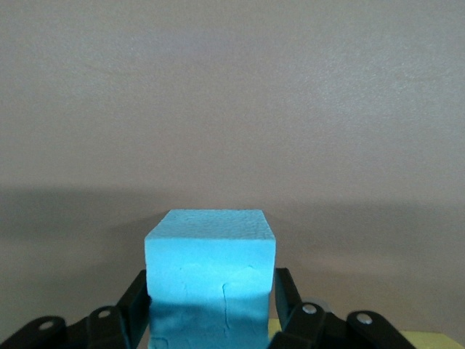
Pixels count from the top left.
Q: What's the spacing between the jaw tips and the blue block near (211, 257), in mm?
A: 46 millimeters
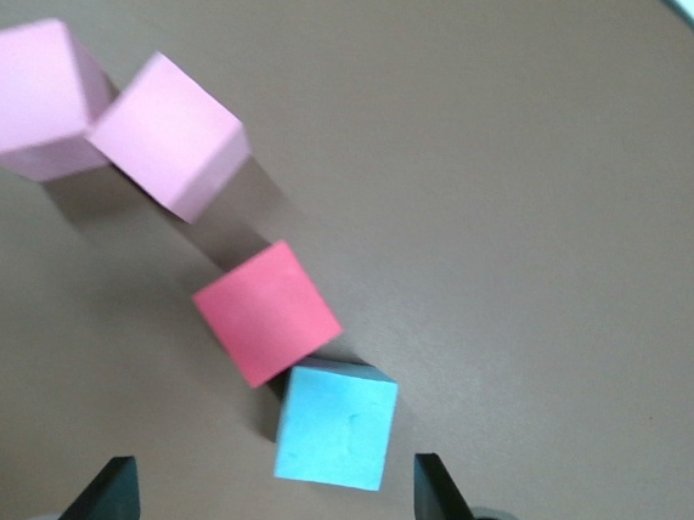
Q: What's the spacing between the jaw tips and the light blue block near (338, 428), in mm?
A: 99 millimeters
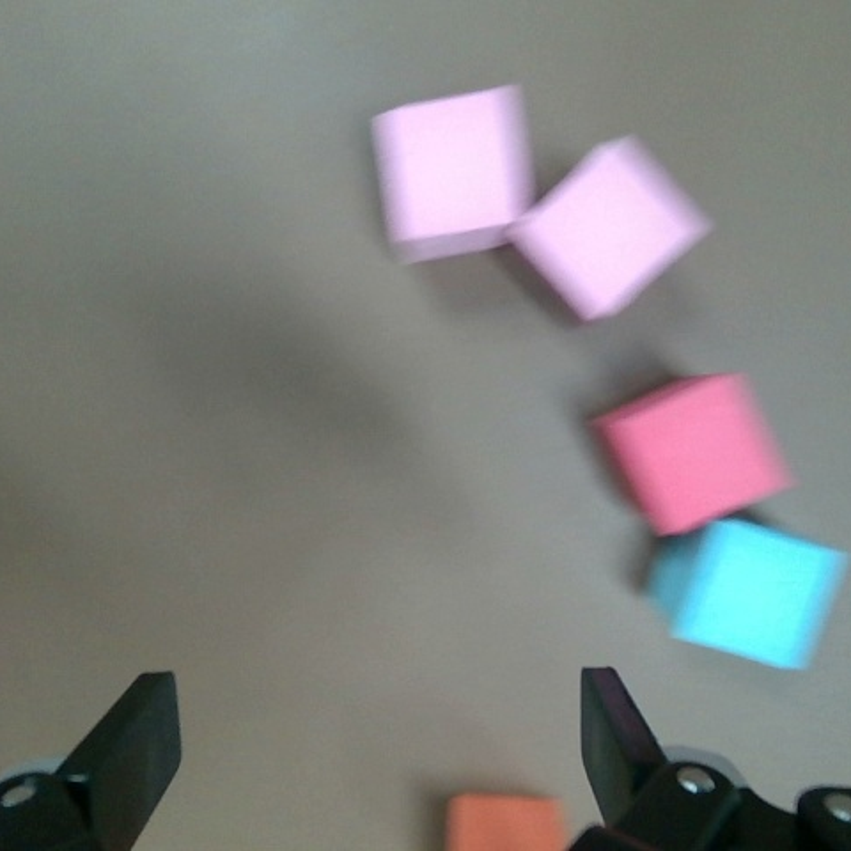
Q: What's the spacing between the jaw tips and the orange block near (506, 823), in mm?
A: 268 millimeters
